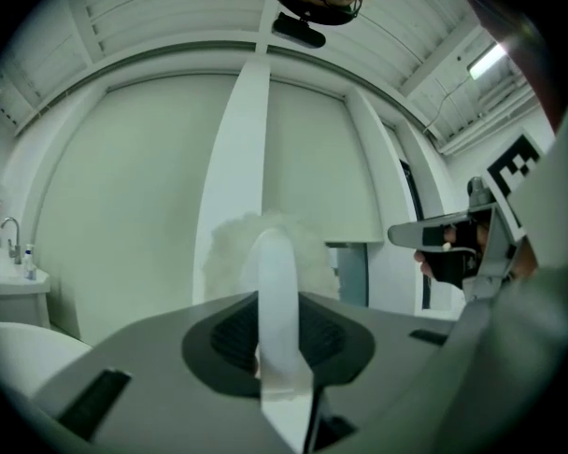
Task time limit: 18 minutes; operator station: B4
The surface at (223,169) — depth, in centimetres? 45.4 centimeters
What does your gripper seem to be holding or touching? Something pale and fluffy-looking.
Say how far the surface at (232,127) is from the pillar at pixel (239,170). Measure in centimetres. 22.8 centimeters
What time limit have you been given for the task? The time limit is 18 minutes.
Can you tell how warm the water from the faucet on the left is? No, the photo can't show the water's temperature.
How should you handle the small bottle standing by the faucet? Grip gently and keep it upright.
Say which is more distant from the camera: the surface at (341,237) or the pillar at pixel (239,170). the surface at (341,237)
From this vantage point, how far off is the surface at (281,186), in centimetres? 67.8 centimeters
